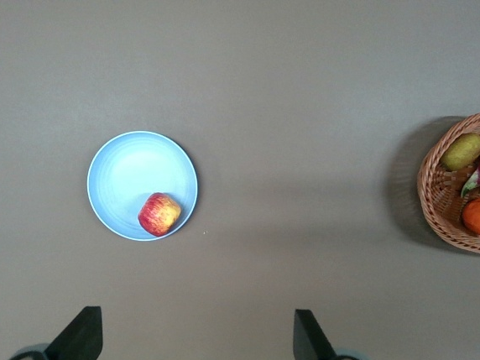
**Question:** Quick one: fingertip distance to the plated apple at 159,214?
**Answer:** approximately 0.391m

